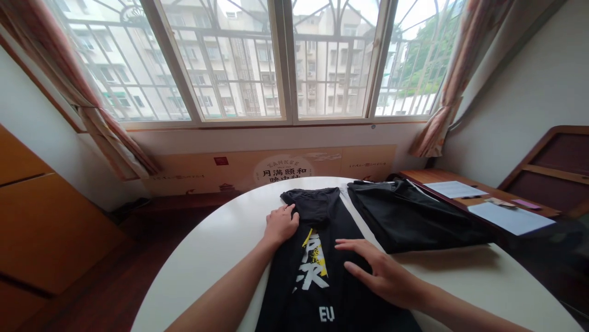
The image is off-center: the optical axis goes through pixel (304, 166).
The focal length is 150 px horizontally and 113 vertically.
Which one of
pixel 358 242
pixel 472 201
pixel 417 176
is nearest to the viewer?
pixel 358 242

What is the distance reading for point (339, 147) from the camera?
147.2 centimetres

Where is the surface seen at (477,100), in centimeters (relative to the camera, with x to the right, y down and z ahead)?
(135.8, -69.3, 115.7)

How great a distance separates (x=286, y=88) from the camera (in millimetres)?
1126

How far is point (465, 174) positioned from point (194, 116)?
2364 mm

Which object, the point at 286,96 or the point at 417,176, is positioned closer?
the point at 286,96

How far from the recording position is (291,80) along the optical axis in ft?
3.594

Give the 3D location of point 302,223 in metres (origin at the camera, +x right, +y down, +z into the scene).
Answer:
(-0.008, 0.220, 0.425)

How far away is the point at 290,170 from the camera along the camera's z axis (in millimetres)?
1467

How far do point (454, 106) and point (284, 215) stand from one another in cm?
177.2

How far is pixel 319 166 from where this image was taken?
4.899ft

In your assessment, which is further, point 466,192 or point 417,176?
point 417,176

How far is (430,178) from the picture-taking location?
4.203 ft

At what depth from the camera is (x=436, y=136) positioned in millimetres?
1378

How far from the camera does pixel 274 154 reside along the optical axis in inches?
53.13

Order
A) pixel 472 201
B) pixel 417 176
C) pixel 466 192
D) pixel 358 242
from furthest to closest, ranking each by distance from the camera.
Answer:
pixel 417 176
pixel 466 192
pixel 472 201
pixel 358 242

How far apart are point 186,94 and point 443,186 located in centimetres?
203.9

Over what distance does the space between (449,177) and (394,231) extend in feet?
4.820

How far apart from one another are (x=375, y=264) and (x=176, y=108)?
2.118 meters

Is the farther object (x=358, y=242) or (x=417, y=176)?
(x=417, y=176)

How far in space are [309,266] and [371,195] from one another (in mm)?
318

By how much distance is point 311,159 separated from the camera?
1433 millimetres

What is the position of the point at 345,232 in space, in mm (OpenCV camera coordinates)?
(109, 238, 400)
